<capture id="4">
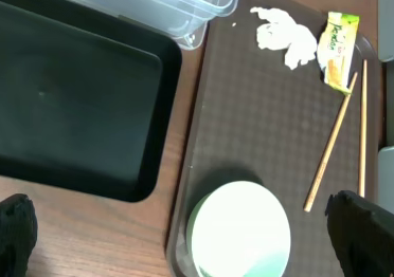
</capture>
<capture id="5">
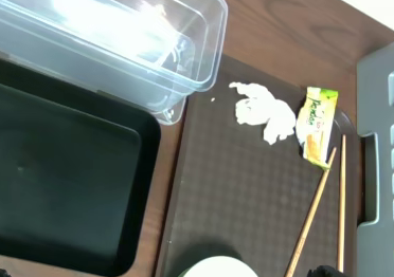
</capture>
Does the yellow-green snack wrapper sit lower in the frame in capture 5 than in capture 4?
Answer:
Yes.
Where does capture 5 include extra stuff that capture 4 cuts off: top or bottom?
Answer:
Top.
